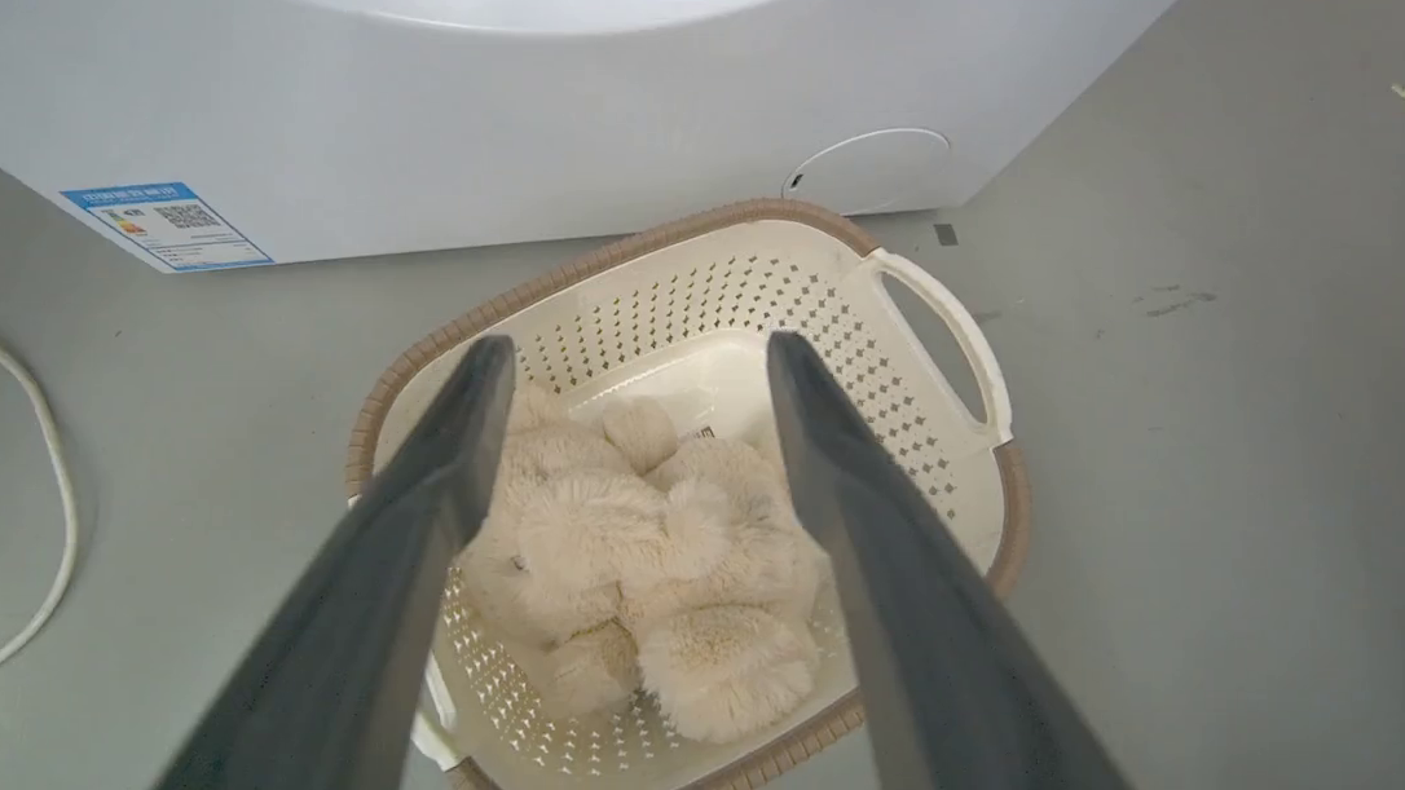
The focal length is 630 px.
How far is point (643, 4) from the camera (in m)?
0.284
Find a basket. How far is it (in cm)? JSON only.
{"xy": [873, 356], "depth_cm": 38.3}
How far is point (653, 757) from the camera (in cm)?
29.4
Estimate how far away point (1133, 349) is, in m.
0.511
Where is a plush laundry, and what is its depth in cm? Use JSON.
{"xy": [641, 550], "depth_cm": 30.4}
